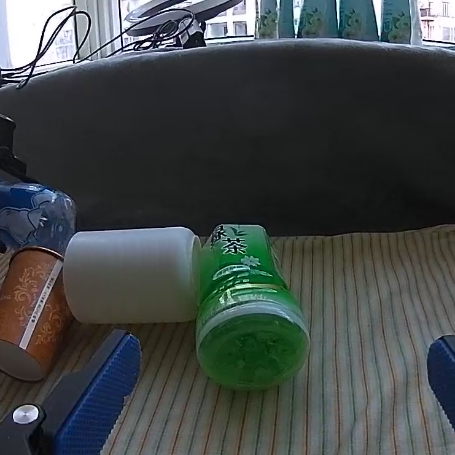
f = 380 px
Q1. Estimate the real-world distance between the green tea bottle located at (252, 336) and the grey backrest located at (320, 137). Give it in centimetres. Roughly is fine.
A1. 25 cm.

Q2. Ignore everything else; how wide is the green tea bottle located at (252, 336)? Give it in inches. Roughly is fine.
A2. 2 in.

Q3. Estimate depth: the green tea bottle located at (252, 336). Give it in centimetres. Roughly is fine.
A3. 20 cm.

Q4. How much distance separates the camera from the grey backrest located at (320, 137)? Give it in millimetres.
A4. 382 mm.

